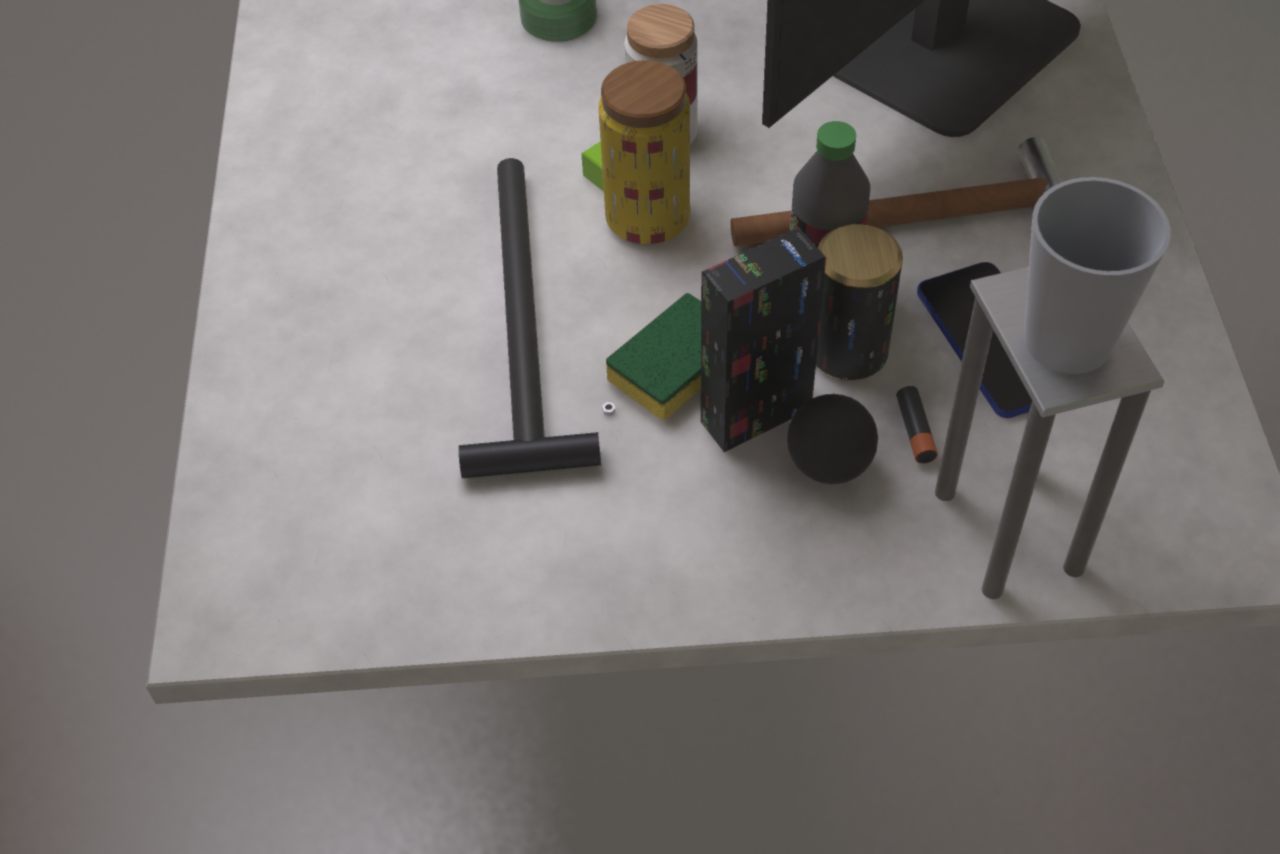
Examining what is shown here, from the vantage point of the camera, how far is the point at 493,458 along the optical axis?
4.083ft

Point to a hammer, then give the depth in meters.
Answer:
[930,202], 1.398 meters

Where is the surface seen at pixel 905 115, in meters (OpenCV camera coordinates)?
(0.249, -0.292, 1.497)

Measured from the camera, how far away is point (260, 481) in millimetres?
1267

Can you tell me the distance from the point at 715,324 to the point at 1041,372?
0.256 meters

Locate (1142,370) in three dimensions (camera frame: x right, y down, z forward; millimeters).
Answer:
(317, -36, 1009)

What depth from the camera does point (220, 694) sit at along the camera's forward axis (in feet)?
3.861

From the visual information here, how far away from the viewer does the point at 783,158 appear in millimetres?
1470

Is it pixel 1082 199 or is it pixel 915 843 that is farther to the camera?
pixel 915 843

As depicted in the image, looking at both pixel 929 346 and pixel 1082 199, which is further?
pixel 929 346

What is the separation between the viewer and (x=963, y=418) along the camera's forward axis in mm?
1153

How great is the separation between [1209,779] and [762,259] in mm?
1234

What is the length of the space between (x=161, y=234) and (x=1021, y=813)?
1.651 metres

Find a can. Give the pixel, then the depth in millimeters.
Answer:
(858, 301), 1229 millimeters

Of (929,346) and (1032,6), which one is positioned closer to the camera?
(929,346)

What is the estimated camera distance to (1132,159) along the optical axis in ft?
4.781

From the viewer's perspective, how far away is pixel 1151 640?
216.2 cm

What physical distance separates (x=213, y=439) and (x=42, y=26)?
2.033 m

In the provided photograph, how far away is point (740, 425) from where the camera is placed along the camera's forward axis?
125.4cm
